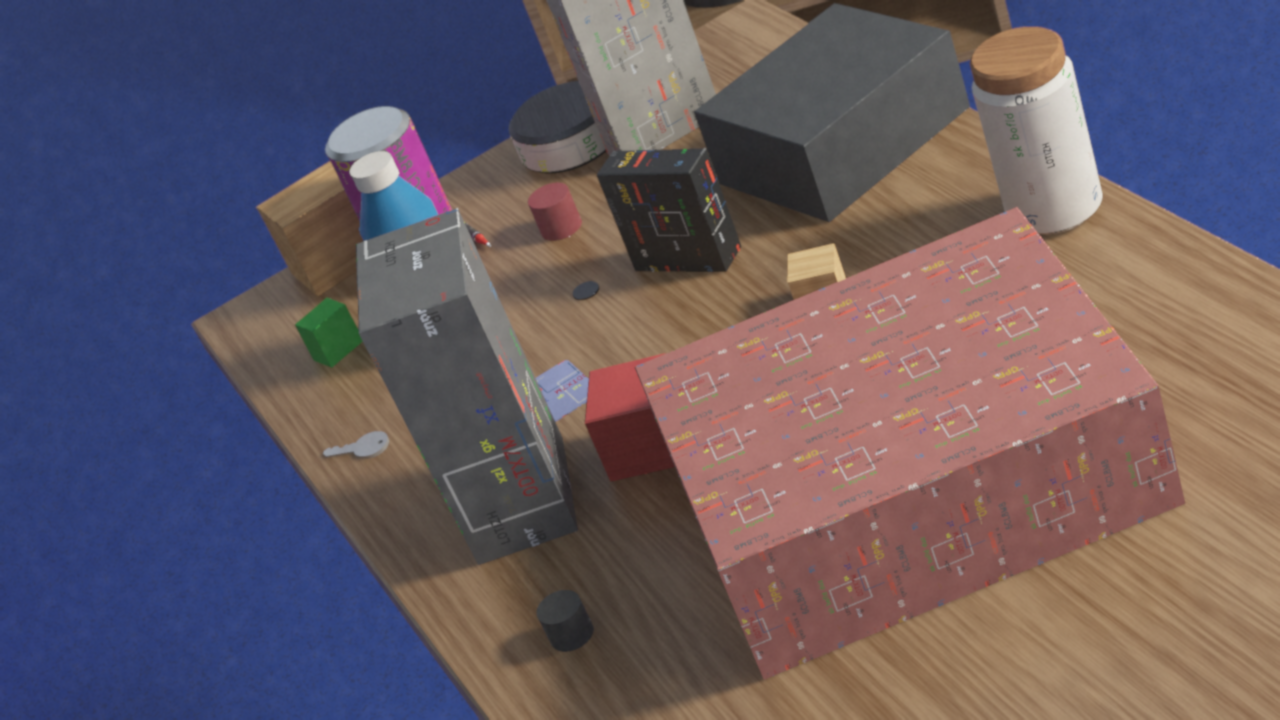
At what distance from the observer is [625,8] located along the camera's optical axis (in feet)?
5.006

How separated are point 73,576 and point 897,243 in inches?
73.77

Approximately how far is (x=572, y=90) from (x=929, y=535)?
66.2cm

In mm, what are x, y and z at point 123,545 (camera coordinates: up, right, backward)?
(-267, -742, -2962)

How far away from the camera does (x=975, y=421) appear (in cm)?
109.4

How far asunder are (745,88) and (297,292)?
389 mm

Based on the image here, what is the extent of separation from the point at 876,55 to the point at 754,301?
21.0 cm

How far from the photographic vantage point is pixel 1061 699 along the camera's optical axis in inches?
41.05

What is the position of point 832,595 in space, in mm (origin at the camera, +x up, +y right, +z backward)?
(-125, 102, -1098)

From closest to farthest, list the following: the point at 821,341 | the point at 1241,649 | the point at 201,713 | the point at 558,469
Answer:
the point at 1241,649
the point at 821,341
the point at 558,469
the point at 201,713

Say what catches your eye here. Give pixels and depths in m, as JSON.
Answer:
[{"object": "box", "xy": [833, 110], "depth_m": 1.426}, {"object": "block", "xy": [329, 332], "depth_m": 1.493}]

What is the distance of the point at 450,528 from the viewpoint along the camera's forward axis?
1.312m

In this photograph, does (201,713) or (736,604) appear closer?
(736,604)

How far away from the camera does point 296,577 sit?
9.099 feet

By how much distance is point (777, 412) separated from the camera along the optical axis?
45.42 inches

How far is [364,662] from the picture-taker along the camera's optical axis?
259.4 centimetres

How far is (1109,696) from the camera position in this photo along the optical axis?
1.034 m

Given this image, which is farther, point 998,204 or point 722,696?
point 998,204
